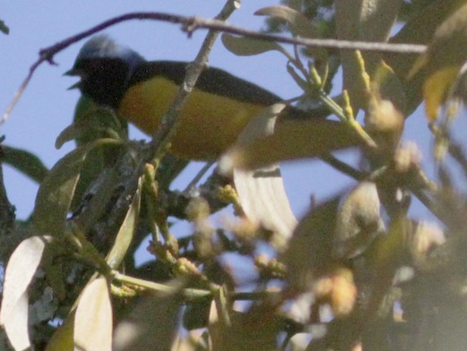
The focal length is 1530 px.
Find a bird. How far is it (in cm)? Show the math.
Position in the image: (201, 108)
Edges: (72, 66), (354, 170)
Apparent span = √((354 - 72)² + (170 - 66)²) = 301 px
True span ≈ 11.8 cm
Distance = focal length × true span / apparent span = 1530 × 11.8 / 301 = 60.0 cm
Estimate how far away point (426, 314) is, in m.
0.340
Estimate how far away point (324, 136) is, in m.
0.363
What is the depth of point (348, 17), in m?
0.374
